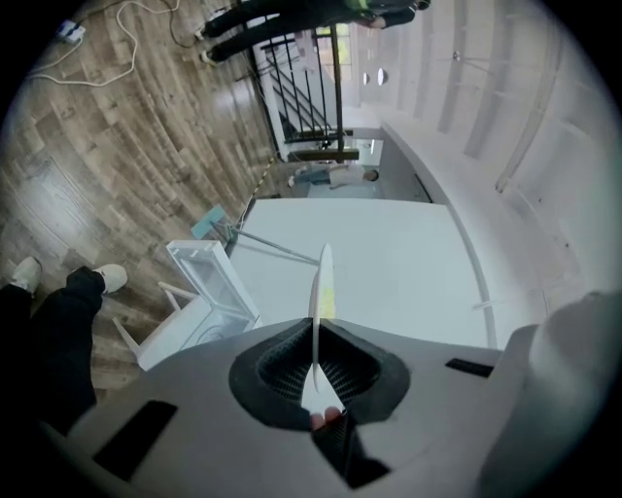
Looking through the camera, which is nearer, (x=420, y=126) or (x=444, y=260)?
(x=444, y=260)

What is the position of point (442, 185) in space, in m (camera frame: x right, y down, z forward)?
(1.480, -0.698, 1.264)

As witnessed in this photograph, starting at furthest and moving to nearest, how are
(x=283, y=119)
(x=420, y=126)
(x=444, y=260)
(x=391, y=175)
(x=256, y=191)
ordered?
(x=391, y=175) > (x=420, y=126) > (x=283, y=119) > (x=256, y=191) > (x=444, y=260)

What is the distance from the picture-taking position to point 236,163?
1216 mm

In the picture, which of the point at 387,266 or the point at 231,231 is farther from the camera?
the point at 231,231

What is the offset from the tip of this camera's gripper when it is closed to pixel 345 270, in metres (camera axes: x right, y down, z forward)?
(0.216, 0.108, 0.849)

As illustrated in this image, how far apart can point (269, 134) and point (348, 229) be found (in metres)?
1.789

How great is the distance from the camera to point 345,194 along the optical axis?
3792 millimetres

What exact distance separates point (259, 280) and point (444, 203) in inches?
75.71

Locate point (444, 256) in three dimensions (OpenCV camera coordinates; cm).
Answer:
(102.5, 7.4, 90.7)

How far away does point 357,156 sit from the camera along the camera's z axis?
1.950 m

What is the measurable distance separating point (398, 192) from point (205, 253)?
4.393 meters

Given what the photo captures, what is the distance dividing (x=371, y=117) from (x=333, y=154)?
95.18 inches

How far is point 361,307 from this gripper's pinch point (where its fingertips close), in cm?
82.8

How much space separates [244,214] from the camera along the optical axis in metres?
1.387

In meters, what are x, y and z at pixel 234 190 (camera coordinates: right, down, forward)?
(-0.731, -0.538, 1.248)

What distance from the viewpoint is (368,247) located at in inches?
40.61

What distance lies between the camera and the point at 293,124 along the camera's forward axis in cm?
193.9

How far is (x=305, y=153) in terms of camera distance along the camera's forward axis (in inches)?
80.53

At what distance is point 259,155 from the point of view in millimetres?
1570

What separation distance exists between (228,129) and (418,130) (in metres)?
3.708

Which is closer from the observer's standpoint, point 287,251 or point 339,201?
point 287,251

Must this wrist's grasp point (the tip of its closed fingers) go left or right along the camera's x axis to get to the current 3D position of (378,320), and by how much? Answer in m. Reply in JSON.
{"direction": "right", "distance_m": 0.383}

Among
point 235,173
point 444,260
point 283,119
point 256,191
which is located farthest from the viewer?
point 283,119

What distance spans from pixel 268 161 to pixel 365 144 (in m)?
3.306

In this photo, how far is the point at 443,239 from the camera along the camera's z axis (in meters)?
0.983

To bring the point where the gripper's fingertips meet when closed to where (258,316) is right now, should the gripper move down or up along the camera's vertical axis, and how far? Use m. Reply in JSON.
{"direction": "down", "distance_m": 0.228}
